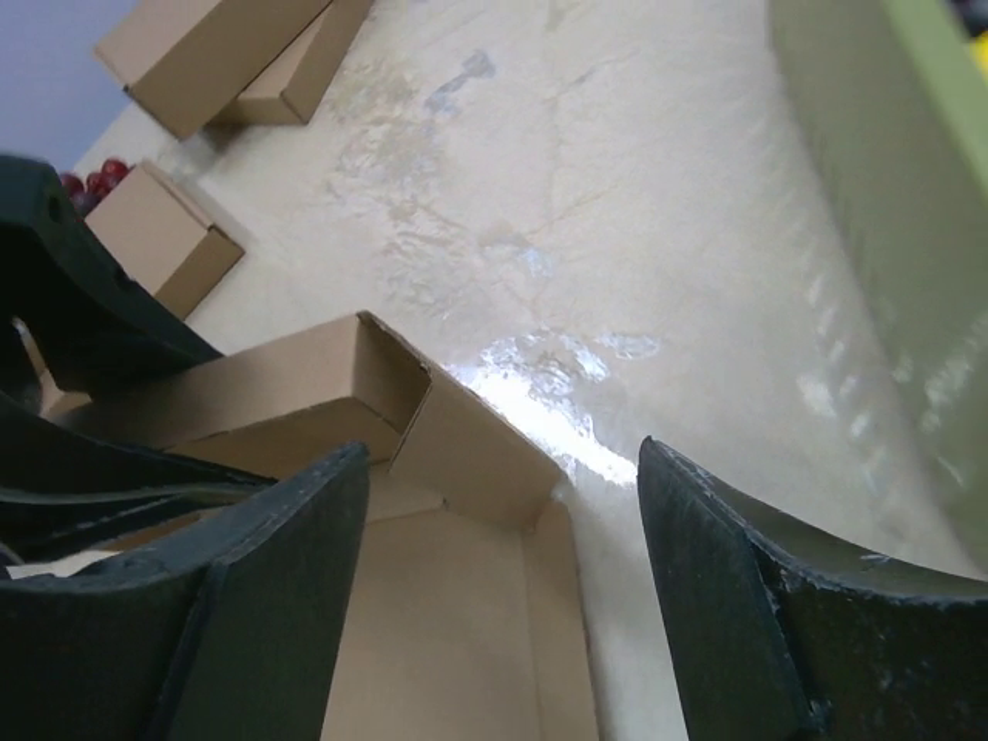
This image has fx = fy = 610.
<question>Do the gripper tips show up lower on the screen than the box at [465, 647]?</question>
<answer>Nope.</answer>
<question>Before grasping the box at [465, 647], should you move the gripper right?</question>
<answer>Nope.</answer>
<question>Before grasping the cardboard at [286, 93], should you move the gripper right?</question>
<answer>Nope.</answer>
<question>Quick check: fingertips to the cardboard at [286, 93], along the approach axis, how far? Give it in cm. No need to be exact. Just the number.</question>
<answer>36</answer>
